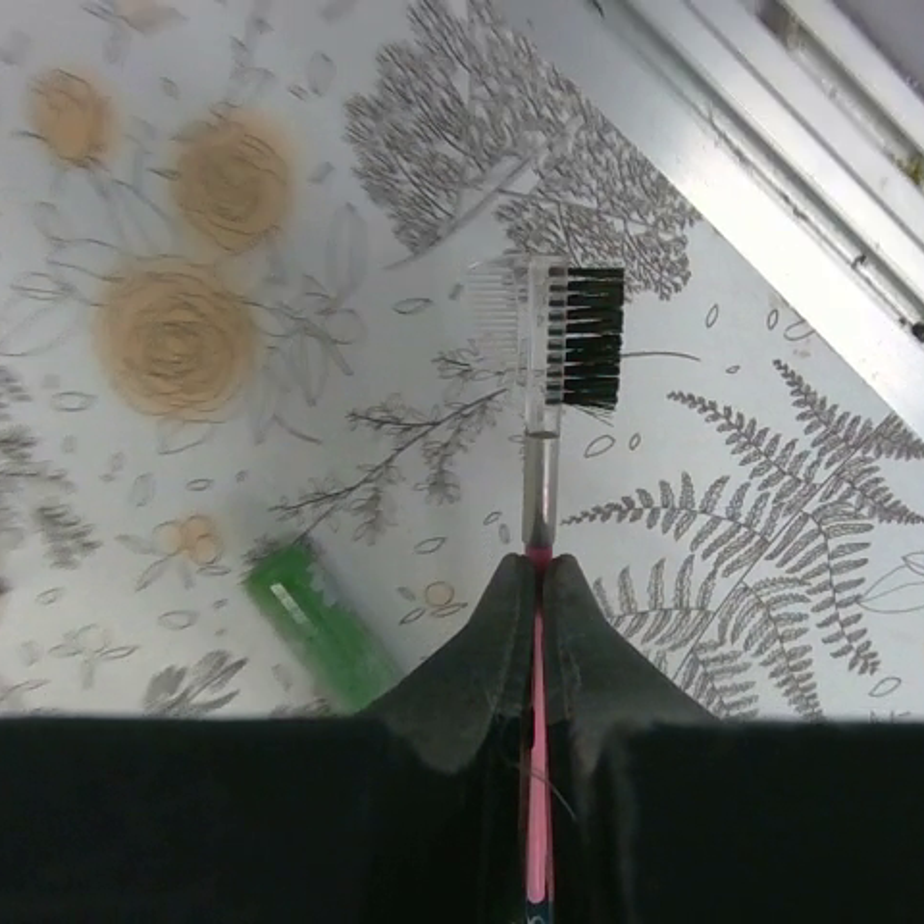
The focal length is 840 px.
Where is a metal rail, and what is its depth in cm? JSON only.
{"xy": [915, 347], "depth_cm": 22.9}
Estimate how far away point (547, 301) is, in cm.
12.7
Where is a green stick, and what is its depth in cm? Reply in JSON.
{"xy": [322, 620], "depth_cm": 21.0}
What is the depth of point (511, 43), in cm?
19.4
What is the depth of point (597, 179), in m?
0.20
